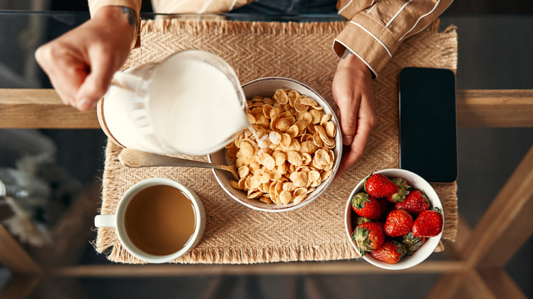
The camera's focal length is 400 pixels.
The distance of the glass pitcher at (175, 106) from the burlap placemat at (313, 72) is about 25 centimeters.
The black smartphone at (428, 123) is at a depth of 57 centimeters.
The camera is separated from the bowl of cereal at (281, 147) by 49 centimeters.
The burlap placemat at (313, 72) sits 58 centimeters from the camera.
